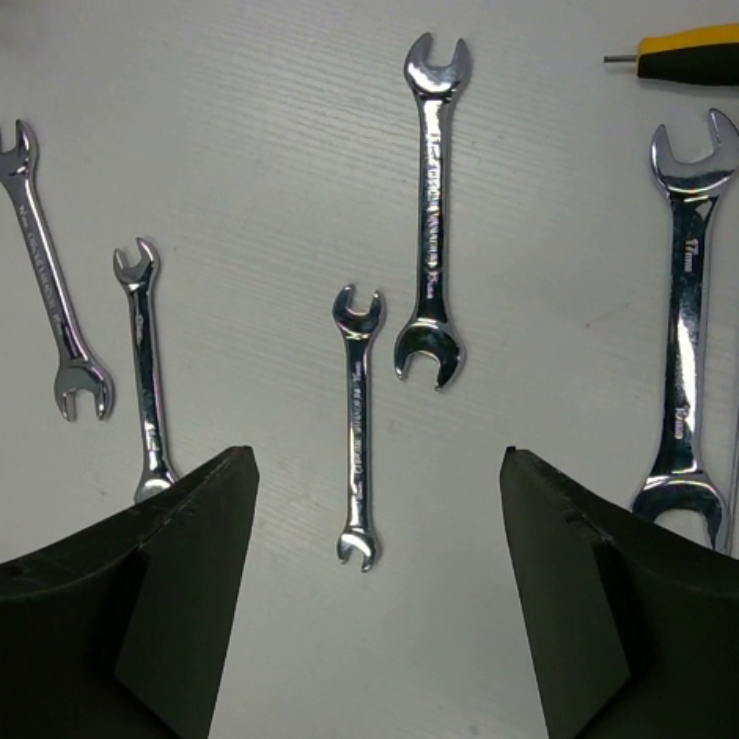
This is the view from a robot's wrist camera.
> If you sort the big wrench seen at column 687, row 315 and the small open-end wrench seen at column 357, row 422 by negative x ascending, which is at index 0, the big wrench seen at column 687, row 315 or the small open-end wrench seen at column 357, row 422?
the big wrench
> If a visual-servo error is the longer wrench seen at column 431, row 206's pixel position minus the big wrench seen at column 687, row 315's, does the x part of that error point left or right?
left
